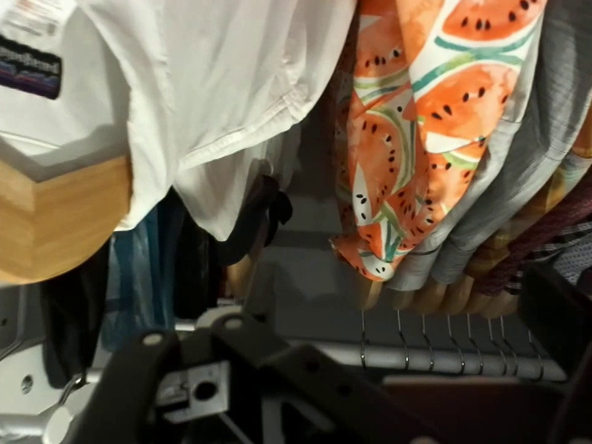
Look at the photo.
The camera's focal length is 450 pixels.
I'd like to know how much farther the spot at (46, 53) is than the spot at (103, 376) from where the camera is. (Unit: centimetres) Roughly is fine. Just the number. 12
What depth would a depth sensor at the camera report for the small white wall hooks @ (2, 426) in centimetres? Roughly is fine. Just the number. 24
Estimate the distance that separates the spot at (393, 36) and the small white wall hooks @ (2, 426). (Unit: centimetres) Roughly is fine. Just the number. 37
What's the depth of the spot at (441, 35) in this frame in centimetres? Roughly is fine. Just the number. 26
So how far away from us is the spot at (48, 351) in this picture in centimetres? Roughly is fine. Just the number. 27
Which lies at a shorter distance from the camera: the spot at (172, 76) or the spot at (393, 36)? spot at (172, 76)
